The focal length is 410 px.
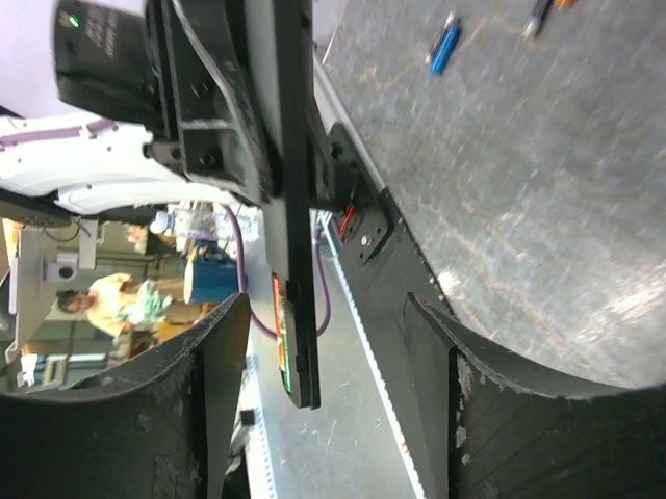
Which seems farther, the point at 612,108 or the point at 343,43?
the point at 343,43

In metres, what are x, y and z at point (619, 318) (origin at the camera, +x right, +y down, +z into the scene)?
(0.163, 0.039, 0.227)

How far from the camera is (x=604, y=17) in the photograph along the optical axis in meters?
0.247

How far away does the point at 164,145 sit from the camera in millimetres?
190

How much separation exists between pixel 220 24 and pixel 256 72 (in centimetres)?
3.8

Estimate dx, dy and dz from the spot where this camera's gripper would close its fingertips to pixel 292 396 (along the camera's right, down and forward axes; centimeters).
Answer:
(-1.3, 4.0, 1.1)

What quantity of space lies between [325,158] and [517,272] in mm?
212

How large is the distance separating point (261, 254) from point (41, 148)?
448 mm

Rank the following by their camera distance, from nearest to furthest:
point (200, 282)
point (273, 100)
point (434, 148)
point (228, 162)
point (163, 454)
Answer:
point (163, 454) → point (273, 100) → point (228, 162) → point (434, 148) → point (200, 282)

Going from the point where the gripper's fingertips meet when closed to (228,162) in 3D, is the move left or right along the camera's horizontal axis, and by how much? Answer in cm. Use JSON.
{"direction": "left", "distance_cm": 4.3}

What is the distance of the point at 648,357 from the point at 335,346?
334mm

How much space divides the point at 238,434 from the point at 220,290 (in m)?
0.264

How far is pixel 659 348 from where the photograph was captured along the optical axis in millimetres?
209

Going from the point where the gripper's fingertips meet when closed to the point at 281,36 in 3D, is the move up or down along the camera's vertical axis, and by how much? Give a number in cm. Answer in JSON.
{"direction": "up", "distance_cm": 7.9}

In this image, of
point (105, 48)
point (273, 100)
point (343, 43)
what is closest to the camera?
point (273, 100)

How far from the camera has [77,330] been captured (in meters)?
4.613

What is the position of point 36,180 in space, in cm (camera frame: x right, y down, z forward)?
(-27.1, -6.4, 37.1)

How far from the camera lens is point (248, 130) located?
128 mm

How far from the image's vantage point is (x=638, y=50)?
229 millimetres

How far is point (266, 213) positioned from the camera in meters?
0.151

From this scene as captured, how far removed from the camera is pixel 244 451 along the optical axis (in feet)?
2.495

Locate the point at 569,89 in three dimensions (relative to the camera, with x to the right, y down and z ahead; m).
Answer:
(0.156, -0.105, 0.263)

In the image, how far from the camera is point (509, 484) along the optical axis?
69 millimetres

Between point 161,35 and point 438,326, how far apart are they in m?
0.173

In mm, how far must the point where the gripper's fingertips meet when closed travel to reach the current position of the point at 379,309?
285

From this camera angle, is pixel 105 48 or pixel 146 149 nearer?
pixel 105 48
